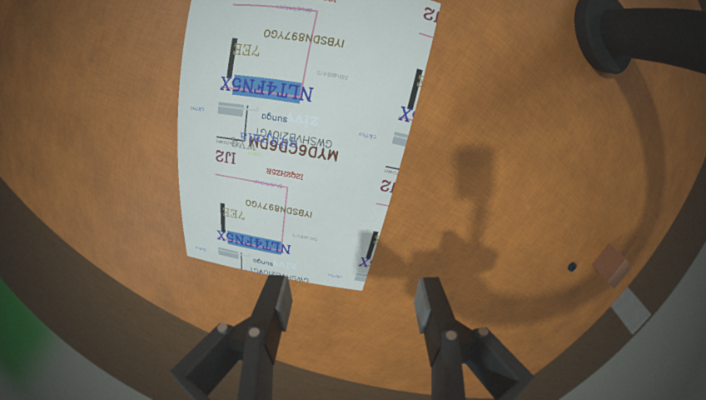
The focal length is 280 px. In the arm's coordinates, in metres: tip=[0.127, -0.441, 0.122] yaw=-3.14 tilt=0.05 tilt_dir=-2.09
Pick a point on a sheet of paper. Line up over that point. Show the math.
Sheet of paper: pixel (296, 130)
Going straight down, the gripper lands at: (351, 193)
Offset right in the image ≈ -0.047 m
Offset up in the image ≈ 0.058 m
Image right, in the arm's axes = (cos(yaw), sin(yaw)) = (cos(-3.14), sin(-3.14)) = (-1.000, -0.002)
Image up, in the arm's axes = (-sin(yaw), cos(yaw)) = (0.002, -1.000)
Move = offset right × image right + offset up × image up = -0.047 × (-1.000, -0.002) + 0.058 × (0.002, -1.000) = (0.047, -0.058) m
New position = tip + move = (0.127, -0.441) + (0.047, -0.058) = (0.174, -0.499) m
Length of the move = √(0.047² + (-0.058)²) = 0.075 m
Lined up before the move (within 0.02 m)? 0.075 ≥ 0.02, so no
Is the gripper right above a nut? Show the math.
Nut: pixel (572, 267)
Going straight down, the gripper lands at: (351, 193)
Offset right in the image ≈ 0.311 m
Offset up in the image ≈ -0.105 m
Image right, in the arm's axes = (cos(yaw), sin(yaw)) = (cos(-3.14), sin(-3.14)) = (-1.000, -0.002)
Image up, in the arm's axes = (-sin(yaw), cos(yaw)) = (0.002, -1.000)
Move = offset right × image right + offset up × image up = 0.311 × (-1.000, -0.002) + (-0.105) × (0.002, -1.000) = (-0.311, 0.104) m
New position = tip + move = (0.127, -0.441) + (-0.311, 0.104) = (-0.184, -0.337) m
Length of the move = √((-0.311)² + 0.104²) = 0.328 m
Lined up (within 0.02 m)? 0.328 ≥ 0.02, so no
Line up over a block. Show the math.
Block: pixel (612, 266)
Going straight down, the gripper lands at: (351, 193)
Offset right in the image ≈ 0.381 m
Offset up in the image ≈ -0.096 m
Image right, in the arm's axes = (cos(yaw), sin(yaw)) = (cos(-3.14), sin(-3.14)) = (-1.000, -0.002)
Image up, in the arm's axes = (-sin(yaw), cos(yaw)) = (0.002, -1.000)
Move = offset right × image right + offset up × image up = 0.381 × (-1.000, -0.002) + (-0.096) × (0.002, -1.000) = (-0.381, 0.095) m
New position = tip + move = (0.127, -0.441) + (-0.381, 0.095) = (-0.254, -0.346) m
Length of the move = √((-0.381)² + 0.095²) = 0.393 m
Lined up before the move (within 0.02 m)? 0.393 ≥ 0.02, so no
